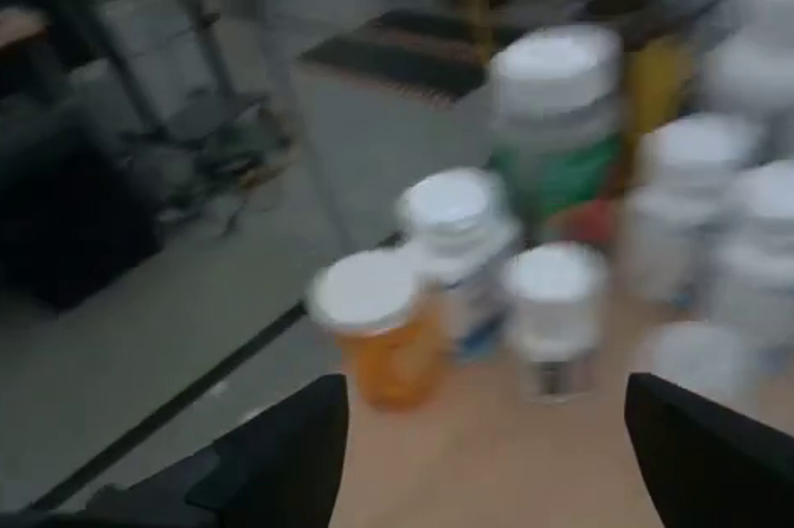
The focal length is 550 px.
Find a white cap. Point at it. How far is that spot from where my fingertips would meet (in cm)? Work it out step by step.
Where the fingertips would meet: pixel (491, 401), depth ≈ 11.0 cm
White cap: pixel (557, 66), depth ≈ 23.4 cm
Forward = object depth − fingertip depth = 23.4 − 11.0 = 12.4 cm
Right of the fingertips ≈ 4.0 cm
Down from the fingertips ≈ -12.2 cm
Straight-line distance = √(forward² + right² + down²) = √(12.4² + 4.0² + (-12.2)²) = 17.8 cm
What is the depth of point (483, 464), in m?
0.229
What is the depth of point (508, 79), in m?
0.242
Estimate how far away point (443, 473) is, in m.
0.229
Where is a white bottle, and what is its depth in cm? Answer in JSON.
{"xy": [460, 248], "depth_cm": 22.7}
